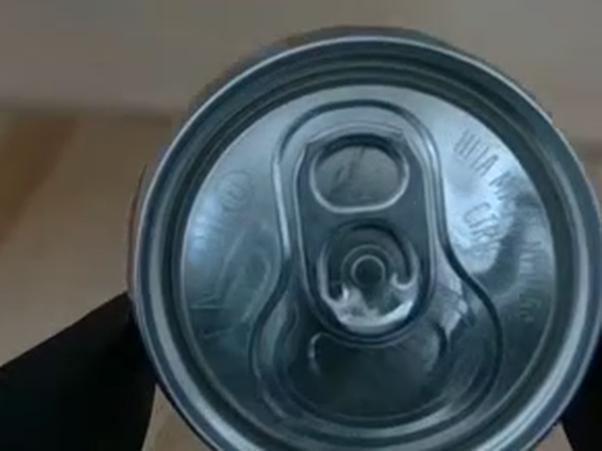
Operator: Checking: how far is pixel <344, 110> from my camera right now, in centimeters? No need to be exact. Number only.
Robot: 8
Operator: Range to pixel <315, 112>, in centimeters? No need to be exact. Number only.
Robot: 8
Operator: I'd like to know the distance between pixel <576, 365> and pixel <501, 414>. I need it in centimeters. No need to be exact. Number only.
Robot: 1
